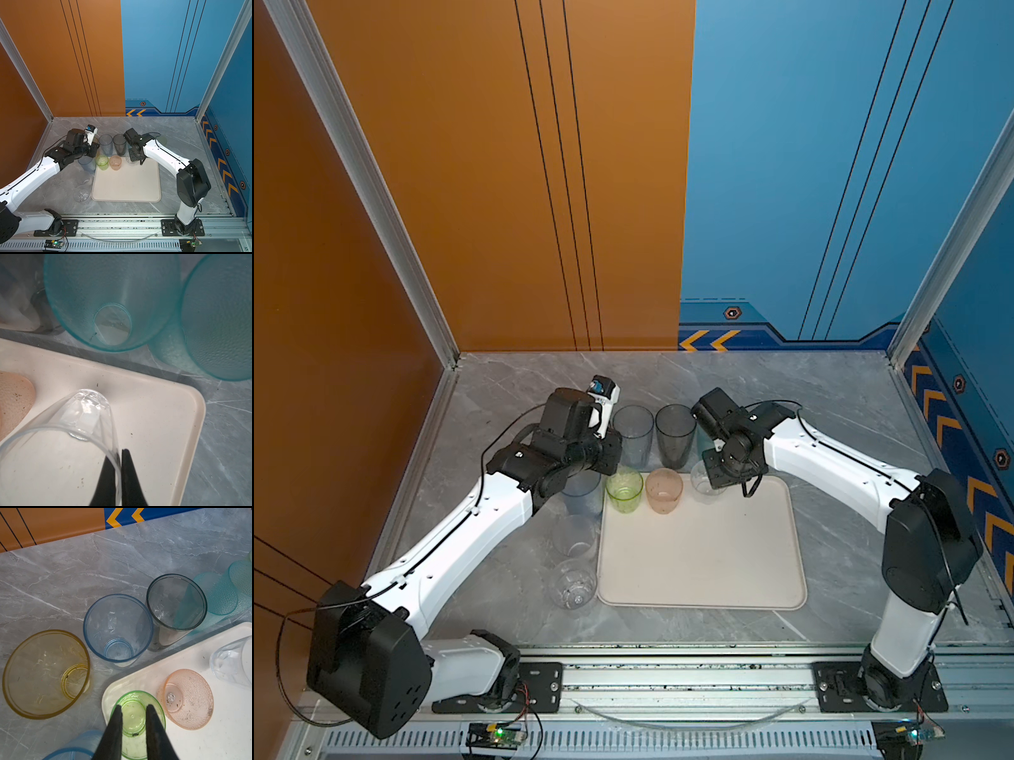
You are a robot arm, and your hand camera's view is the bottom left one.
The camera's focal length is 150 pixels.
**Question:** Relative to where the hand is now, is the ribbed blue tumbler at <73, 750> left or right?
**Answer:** Confirmed: left.

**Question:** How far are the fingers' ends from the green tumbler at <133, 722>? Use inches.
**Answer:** It's 7.7 in.

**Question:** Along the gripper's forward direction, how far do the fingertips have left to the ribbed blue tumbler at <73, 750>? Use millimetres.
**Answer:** Something like 13 mm.

